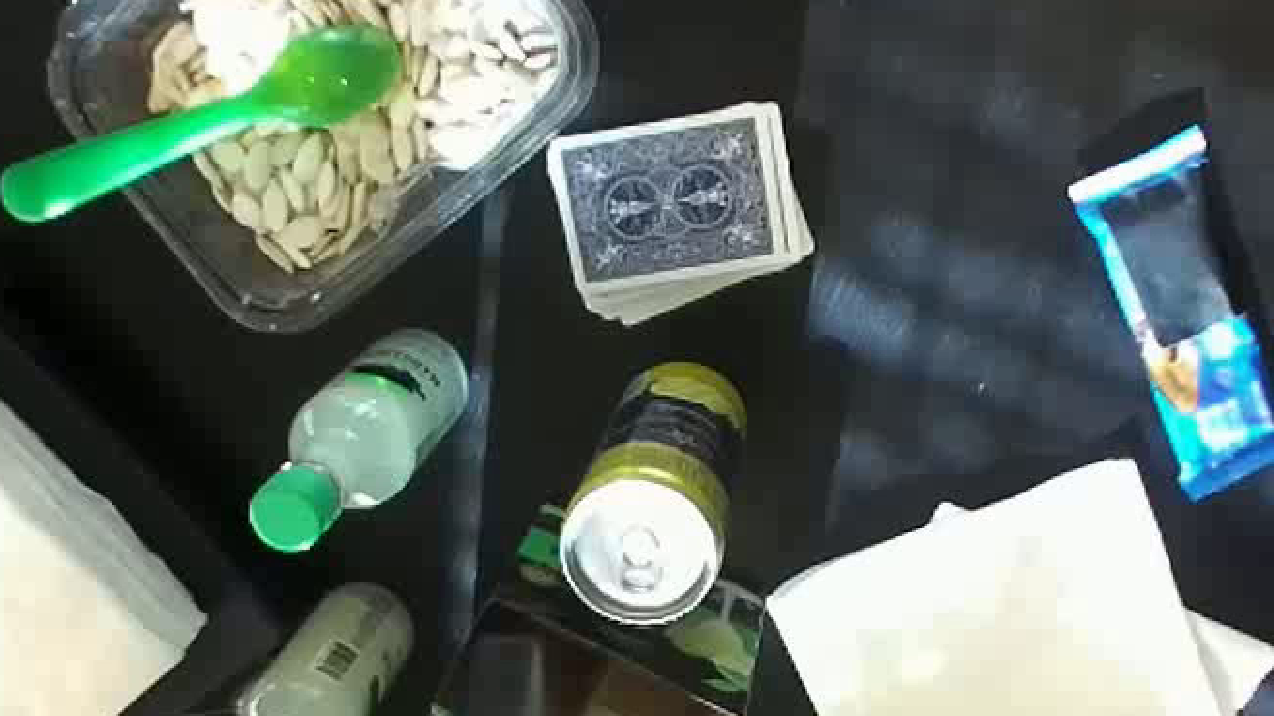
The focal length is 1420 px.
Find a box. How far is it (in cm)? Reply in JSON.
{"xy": [641, 682], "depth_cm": 55.9}
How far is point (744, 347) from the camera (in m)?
0.62
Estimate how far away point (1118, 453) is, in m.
0.62
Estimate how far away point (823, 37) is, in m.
0.56
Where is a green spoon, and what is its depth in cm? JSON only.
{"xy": [332, 78], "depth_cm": 52.6}
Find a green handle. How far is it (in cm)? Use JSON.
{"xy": [47, 184], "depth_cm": 51.3}
